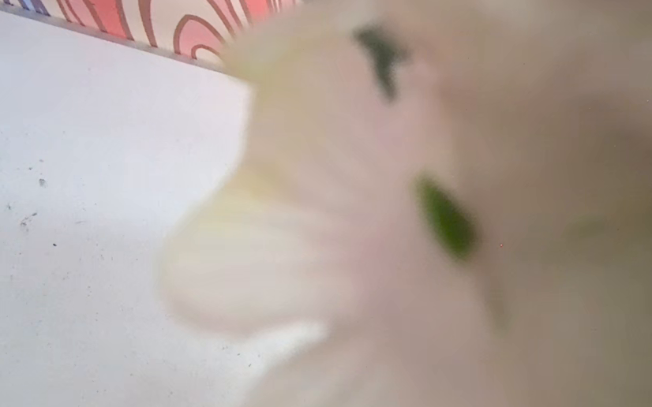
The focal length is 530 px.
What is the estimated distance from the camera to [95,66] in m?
0.470

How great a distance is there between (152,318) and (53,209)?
8.7 cm

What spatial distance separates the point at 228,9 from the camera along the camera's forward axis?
53.6 centimetres

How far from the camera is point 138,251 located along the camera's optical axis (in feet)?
1.180

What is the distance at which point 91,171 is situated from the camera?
0.392 metres

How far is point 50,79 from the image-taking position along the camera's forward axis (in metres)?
0.442

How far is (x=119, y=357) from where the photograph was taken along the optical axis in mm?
308

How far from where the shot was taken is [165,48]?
1.804 ft

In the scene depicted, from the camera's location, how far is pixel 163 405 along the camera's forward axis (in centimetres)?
29.6

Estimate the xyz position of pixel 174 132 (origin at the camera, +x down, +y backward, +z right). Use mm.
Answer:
(-49, -450, -105)

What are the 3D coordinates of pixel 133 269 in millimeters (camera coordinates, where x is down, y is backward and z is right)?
(36, -350, -104)

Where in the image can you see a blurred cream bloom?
(459, 266)
